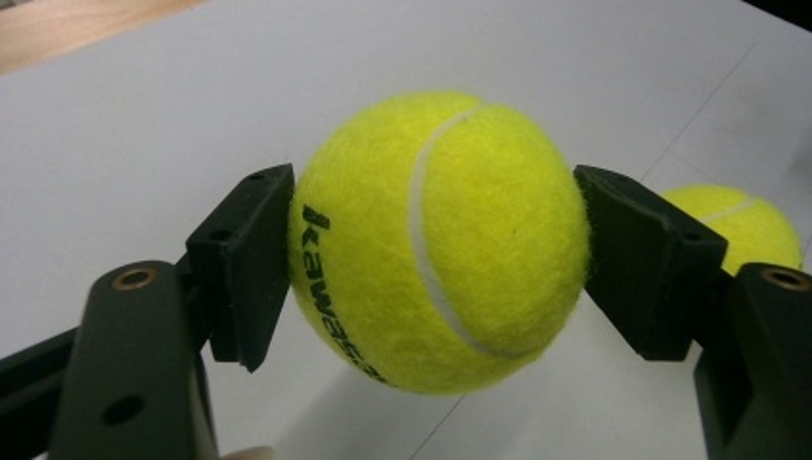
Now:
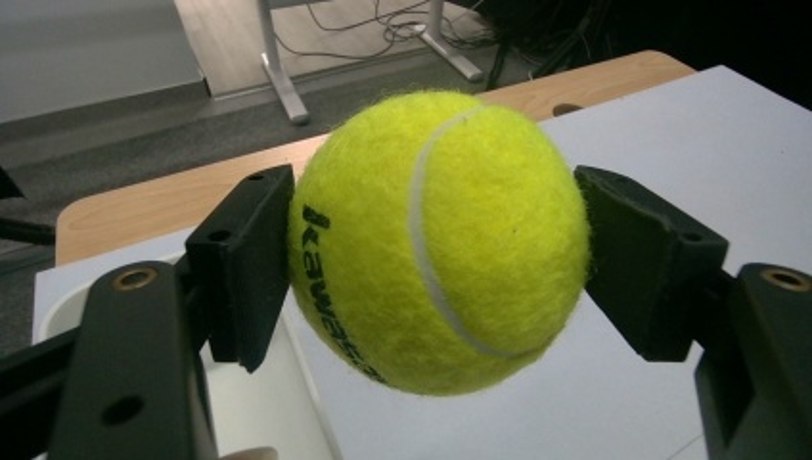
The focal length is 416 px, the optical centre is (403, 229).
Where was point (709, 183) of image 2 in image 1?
[497, 26]
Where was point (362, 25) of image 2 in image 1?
out of view
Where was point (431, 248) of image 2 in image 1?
moved
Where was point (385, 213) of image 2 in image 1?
moved
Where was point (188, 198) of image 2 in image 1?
out of view
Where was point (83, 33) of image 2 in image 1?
out of view
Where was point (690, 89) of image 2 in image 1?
out of view
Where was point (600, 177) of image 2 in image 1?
on the gripper
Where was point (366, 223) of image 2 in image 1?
moved
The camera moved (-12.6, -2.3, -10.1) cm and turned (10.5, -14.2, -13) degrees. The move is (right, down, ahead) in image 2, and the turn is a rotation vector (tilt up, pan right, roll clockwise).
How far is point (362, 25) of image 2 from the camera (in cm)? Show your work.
In image 1: out of view, so can't triangulate
Depth by eye: about 206.2 cm
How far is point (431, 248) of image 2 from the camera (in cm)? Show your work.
In image 1: it moved, so can't triangulate
Depth by eye: about 7.5 cm
